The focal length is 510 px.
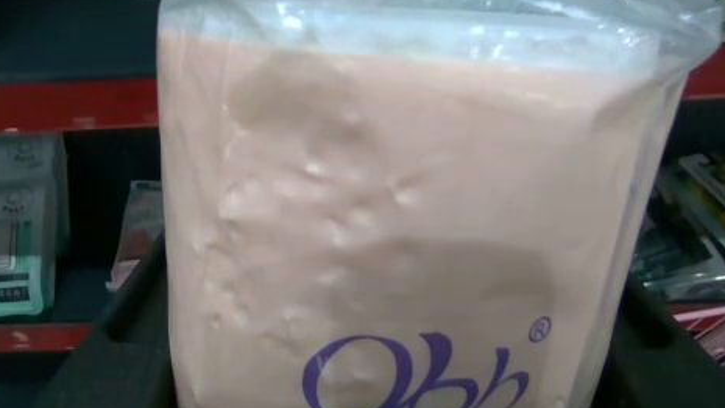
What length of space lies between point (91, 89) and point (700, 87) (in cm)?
50.1

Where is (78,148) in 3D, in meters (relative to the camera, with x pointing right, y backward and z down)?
(-0.475, -0.823, -0.092)

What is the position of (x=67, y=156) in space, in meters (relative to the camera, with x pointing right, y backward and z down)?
(-0.497, -0.827, -0.080)

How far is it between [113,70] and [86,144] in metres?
0.478

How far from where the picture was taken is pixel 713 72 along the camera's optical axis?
1.429 feet

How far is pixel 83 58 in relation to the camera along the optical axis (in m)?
0.425

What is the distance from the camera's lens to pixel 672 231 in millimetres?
835

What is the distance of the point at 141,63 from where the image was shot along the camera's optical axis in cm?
42.0

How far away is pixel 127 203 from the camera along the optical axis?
0.826 metres

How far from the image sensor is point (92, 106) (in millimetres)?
412

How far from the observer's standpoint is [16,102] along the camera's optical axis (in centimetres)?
40.8

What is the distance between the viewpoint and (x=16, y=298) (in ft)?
2.292

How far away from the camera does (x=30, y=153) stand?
75.8 cm

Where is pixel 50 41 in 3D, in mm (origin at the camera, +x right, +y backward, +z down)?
(-282, -443, -147)

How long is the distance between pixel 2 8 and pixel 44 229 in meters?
0.365

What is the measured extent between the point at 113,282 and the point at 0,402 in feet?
1.956

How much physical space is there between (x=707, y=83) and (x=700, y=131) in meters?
0.555
